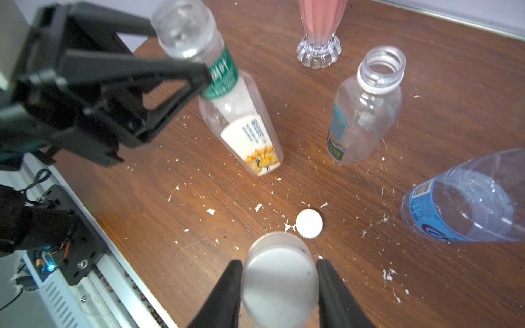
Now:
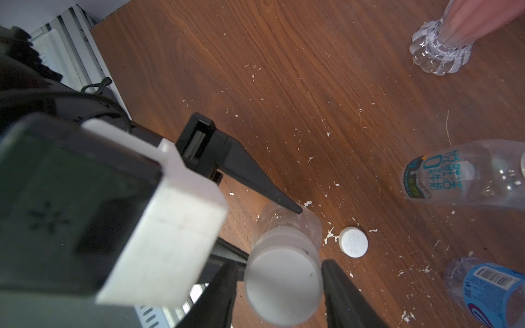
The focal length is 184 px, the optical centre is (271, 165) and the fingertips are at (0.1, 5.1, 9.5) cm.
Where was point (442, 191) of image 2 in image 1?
[343, 136]
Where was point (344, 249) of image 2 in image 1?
[304, 234]
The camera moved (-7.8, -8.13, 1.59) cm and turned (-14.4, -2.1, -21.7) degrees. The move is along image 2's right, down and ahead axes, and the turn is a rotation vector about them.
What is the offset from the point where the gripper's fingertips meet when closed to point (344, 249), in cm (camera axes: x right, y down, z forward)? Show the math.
Match in image 1: (304, 234)
Lens distortion: small
Corrected for the turn = (304, 234) rotated by (14.4, 2.1, 21.7) degrees = (291, 194)
Parallax in y = 194 − 249 = -55 px
Pixels from centre = 194 − 165 = 29 px
Depth = (focal length × move down − pixels from centre × move ahead) ÷ parallax = (184 × (-8.13) − 29 × 1.59) ÷ (-55) = (-1495.92 − 46.11) ÷ (-55) = -1542.03 ÷ (-55) = 28.0 cm
Right of the camera ≈ 11.0 cm
Down from the camera ≈ 11.8 cm
From the fingertips = (right, down, depth) − fingertips = (11.0, 11.8, 28.0) − (0.1, 5.1, 9.5) = (10.9, 6.7, 18.5) cm
Is that point where the fingertips would close? no
